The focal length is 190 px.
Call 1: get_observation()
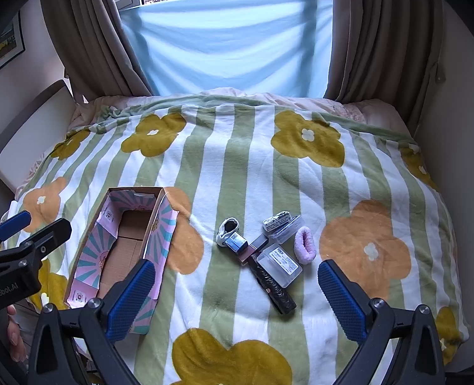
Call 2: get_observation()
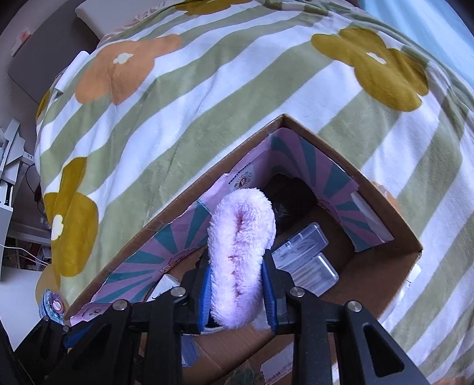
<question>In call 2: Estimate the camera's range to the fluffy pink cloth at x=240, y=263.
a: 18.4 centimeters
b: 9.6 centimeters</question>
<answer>b</answer>
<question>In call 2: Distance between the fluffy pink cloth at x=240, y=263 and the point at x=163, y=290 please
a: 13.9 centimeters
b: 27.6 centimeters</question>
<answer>a</answer>
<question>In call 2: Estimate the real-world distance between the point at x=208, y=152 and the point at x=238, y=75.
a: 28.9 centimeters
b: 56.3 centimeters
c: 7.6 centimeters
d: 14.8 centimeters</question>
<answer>d</answer>
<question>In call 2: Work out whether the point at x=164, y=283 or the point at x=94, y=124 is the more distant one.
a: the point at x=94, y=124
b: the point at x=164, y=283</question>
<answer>a</answer>
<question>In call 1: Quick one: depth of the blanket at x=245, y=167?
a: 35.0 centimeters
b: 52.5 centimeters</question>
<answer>b</answer>
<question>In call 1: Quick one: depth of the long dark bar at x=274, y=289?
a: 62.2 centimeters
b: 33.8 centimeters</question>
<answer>b</answer>
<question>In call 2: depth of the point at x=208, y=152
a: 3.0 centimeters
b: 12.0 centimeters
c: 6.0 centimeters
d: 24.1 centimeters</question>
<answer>d</answer>
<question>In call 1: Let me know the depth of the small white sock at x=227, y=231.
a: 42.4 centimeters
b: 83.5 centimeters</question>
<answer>a</answer>
